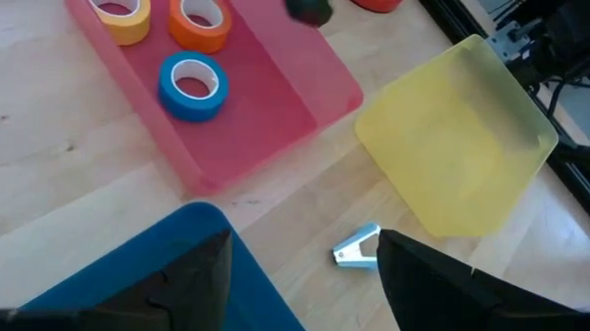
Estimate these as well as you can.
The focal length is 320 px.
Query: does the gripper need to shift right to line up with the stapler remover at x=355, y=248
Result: Yes
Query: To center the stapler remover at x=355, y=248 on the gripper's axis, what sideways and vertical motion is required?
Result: Right 6.8 cm, down 10.9 cm
